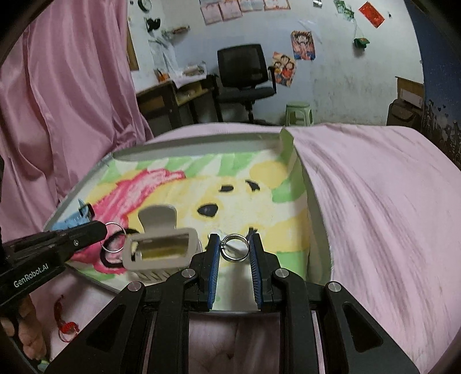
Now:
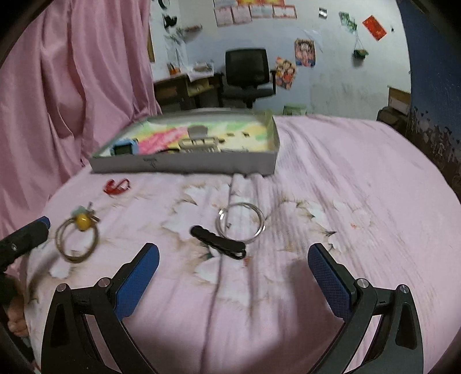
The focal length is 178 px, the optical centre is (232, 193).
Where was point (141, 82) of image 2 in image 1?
[121, 96]
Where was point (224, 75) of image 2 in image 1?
[217, 76]
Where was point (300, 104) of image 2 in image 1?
[303, 102]
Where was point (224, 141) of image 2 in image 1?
[217, 209]
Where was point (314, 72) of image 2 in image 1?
[315, 65]
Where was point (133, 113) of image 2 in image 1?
[115, 133]
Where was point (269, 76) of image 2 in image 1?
[268, 73]
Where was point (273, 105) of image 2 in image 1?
[275, 105]
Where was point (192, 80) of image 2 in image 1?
[180, 86]
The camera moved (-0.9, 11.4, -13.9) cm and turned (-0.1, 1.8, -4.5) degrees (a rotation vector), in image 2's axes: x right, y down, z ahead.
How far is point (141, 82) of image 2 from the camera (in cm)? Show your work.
Match in image 1: (121, 96)
Lens distortion: too large to triangulate
Depth by eye ≈ 78.6 cm
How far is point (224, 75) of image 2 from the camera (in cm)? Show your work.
Match in image 1: (217, 76)
Lens distortion: too large to triangulate
Depth by eye ≈ 159.5 cm
